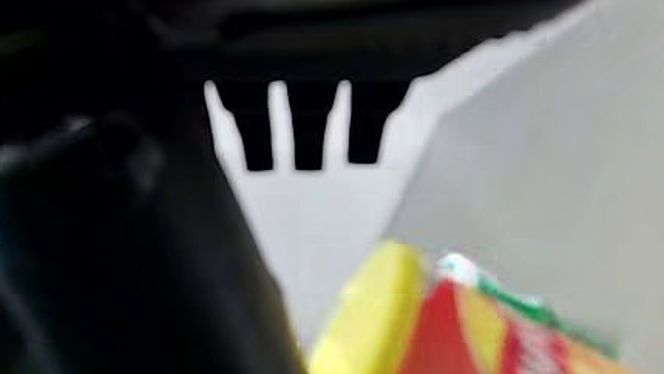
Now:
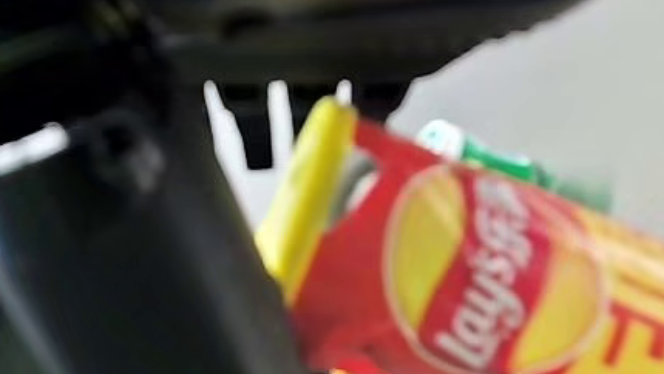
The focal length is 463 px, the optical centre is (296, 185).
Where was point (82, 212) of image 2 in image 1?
on the gripper
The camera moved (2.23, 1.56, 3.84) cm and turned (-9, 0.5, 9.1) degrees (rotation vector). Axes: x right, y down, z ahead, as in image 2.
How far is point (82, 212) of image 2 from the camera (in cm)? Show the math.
Same point in image 1: it moves with the camera, so can't triangulate
Estimated depth: about 6.2 cm
